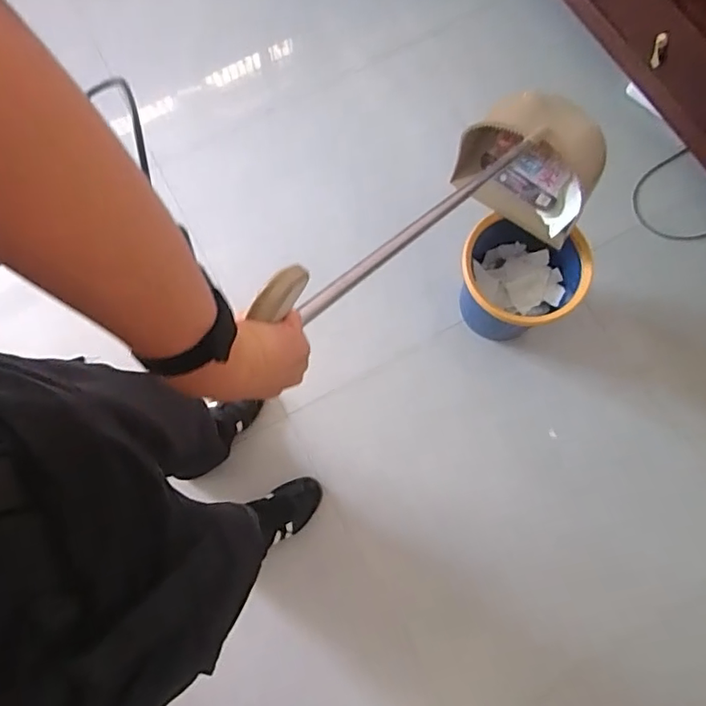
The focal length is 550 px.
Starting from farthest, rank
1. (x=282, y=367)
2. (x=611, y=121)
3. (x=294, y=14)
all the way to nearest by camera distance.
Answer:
1. (x=294, y=14)
2. (x=611, y=121)
3. (x=282, y=367)

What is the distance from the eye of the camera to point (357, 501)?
1331 millimetres

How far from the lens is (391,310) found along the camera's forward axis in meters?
1.435

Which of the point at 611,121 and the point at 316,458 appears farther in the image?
the point at 611,121

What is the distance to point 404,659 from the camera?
3.996 feet

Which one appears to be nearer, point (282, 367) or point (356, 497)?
point (282, 367)

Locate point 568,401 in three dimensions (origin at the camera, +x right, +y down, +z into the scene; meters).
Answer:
(0.519, 0.117, 1.323)

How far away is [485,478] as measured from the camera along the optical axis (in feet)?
4.378

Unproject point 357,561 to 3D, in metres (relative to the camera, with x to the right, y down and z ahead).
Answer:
(0.010, 0.490, 1.295)

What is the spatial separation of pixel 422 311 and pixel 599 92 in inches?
32.87

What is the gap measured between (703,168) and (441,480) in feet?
3.495

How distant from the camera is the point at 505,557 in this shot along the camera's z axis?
1.267 metres

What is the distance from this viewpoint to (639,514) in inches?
48.37

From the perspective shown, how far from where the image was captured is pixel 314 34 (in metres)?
2.153

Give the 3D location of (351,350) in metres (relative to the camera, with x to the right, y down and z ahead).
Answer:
(-0.003, -0.005, 1.426)

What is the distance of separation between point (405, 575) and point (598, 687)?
1.471ft

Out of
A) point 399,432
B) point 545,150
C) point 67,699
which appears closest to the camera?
point 67,699

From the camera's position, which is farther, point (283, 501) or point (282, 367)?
point (283, 501)

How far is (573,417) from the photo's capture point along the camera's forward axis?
1314 millimetres

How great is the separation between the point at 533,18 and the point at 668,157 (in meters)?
0.559

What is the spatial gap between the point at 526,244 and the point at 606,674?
0.943 metres

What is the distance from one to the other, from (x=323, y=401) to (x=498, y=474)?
1.528 feet

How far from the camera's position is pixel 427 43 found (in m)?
1.784
